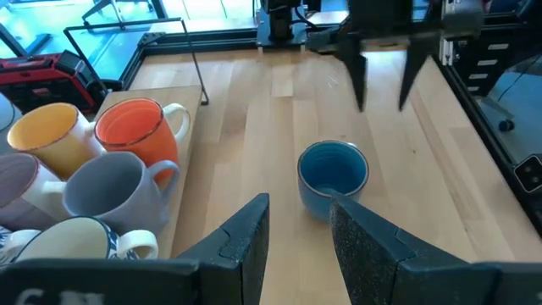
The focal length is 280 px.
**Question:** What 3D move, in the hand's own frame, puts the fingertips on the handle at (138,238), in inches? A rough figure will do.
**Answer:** Left 6 inches, down 4 inches and forward 5 inches.

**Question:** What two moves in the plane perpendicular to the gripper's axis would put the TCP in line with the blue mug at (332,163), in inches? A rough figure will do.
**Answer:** Right 3 inches and down 4 inches.

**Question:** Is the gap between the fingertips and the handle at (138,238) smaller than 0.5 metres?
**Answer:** Yes.

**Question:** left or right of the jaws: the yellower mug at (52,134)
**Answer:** Left.

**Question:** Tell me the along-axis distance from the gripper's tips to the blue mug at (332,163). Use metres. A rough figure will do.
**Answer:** 0.27 metres.

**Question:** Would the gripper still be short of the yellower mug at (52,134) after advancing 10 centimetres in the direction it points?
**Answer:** Yes.

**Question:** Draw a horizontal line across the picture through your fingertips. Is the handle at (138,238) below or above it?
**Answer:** Below.

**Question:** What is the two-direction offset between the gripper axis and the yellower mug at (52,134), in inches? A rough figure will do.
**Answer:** Left 12 inches and down 2 inches.

